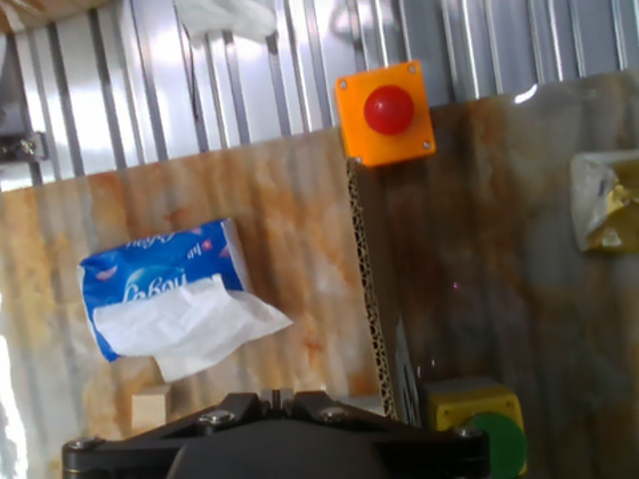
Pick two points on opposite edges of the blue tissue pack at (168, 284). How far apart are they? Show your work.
Physical size ~ 14.3 cm
Opposite edges: (87, 313), (243, 258)
Apparent size = sqrt((243 - 87)**2 + (313 - 258)**2) = 165 px
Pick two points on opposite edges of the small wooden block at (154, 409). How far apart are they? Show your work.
Physical size ~ 3.4 cm
Opposite edges: (132, 409), (169, 409)
Apparent size = 169 - 132 = 37 px
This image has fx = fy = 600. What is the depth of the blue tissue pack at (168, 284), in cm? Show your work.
Depth = focal length * physical size / apparent size = 600 * 14.3 / 165 = 52.0 cm
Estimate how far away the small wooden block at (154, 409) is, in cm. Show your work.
Depth = focal length * physical size / apparent size = 600 * 3.4 / 37 = 55.1 cm
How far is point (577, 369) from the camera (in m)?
0.576
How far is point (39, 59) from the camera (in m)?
0.564
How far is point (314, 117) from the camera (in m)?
0.567
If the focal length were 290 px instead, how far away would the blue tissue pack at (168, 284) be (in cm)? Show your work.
Depth = focal length * physical size / apparent size = 290 * 14.3 / 165 = 25.1 cm
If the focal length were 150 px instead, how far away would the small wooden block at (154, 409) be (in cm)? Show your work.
Depth = focal length * physical size / apparent size = 150 * 3.4 / 37 = 13.8 cm
